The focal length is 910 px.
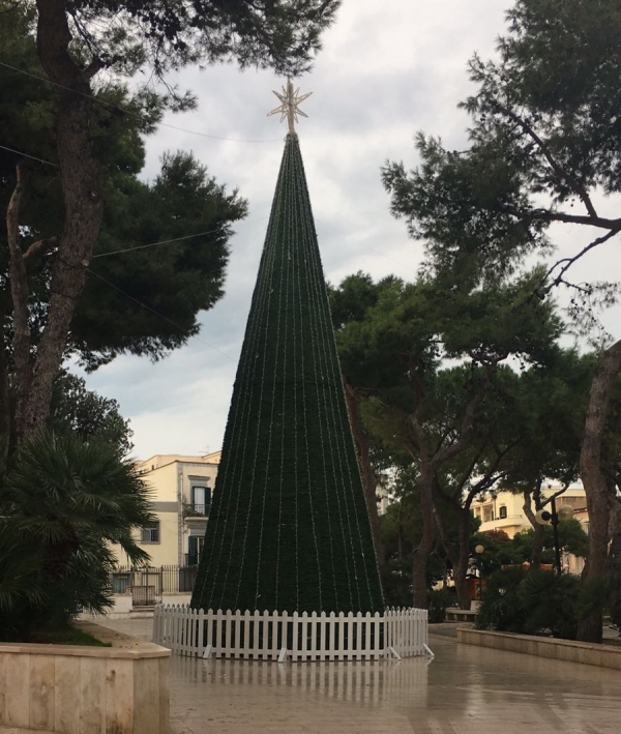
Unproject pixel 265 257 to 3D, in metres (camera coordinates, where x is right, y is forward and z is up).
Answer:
(-0.74, 14.91, 1.80)

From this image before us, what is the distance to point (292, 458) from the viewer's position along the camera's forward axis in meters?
13.2

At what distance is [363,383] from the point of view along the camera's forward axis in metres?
26.5

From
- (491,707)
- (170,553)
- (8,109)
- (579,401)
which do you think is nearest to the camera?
(491,707)

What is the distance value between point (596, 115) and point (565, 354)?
10.8 m

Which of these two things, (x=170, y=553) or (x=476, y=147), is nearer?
(x=476, y=147)

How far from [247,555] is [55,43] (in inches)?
343

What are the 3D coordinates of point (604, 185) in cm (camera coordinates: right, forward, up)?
(548, 1692, 337)

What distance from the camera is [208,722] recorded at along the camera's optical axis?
7.27 meters

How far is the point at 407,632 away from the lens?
13.6 metres

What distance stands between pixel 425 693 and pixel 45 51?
450 inches

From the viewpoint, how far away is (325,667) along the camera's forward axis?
38.5 ft

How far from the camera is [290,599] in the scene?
1257cm

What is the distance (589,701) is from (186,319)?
13.3 m

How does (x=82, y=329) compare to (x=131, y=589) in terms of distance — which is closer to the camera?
(x=82, y=329)

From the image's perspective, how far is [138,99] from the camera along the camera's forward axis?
17.4 meters

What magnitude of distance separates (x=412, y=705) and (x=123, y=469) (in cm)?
368

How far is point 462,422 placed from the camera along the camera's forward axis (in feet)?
88.0

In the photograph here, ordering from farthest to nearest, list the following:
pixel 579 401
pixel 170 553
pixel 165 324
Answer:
pixel 170 553
pixel 579 401
pixel 165 324

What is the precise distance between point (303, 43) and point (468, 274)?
5.24 meters

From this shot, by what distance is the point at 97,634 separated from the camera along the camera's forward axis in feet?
30.0

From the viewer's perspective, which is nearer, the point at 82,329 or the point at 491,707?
the point at 491,707

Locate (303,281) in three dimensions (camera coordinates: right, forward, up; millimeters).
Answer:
(-107, 14453, 1364)
